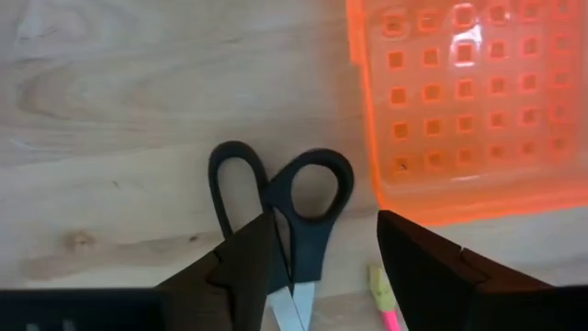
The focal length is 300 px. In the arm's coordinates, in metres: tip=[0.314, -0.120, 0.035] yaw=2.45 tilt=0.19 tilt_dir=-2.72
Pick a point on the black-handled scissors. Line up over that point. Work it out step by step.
Black-handled scissors: at (290, 303)
Going straight down, the gripper lands at: (310, 191)
Gap right in the image ≈ -0.010 m
Gap up in the image ≈ -0.062 m
Image right, in the arm's axes = (cos(yaw), sin(yaw)) = (cos(2.45), sin(2.45)) = (-0.770, 0.638)
Image up, in the arm's axes = (-sin(yaw), cos(yaw)) = (-0.638, -0.770)
Move = gap right × image right + gap up × image up = -0.010 × (-0.770, 0.638) + (-0.062) × (-0.638, -0.770) = (0.047, 0.041) m
New position = tip + move = (0.314, -0.120) + (0.047, 0.041) = (0.361, -0.079) m
Length of the move = √(0.047² + 0.041²) = 0.062 m
Already lined up (within 0.02 m)? 0.062 ≥ 0.02, so no
